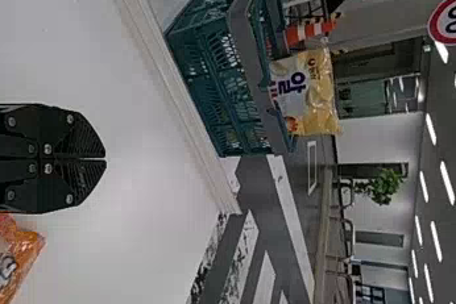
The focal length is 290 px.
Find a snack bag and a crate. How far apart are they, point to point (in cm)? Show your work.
Snack bag: at (301, 88), depth ≈ 56.0 cm
Crate: at (200, 40), depth ≈ 44.6 cm
Offset in the image plane ≈ 20.5 cm
Depth offset = 56.0 − 44.6 = 11.4 cm
Straight-line distance = √(offset in the image plane² + depth offset²) = √(20.5² + 11.4²) = 23.5 cm
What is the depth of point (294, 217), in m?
4.569
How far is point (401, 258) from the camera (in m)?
10.635
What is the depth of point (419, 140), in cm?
842.8
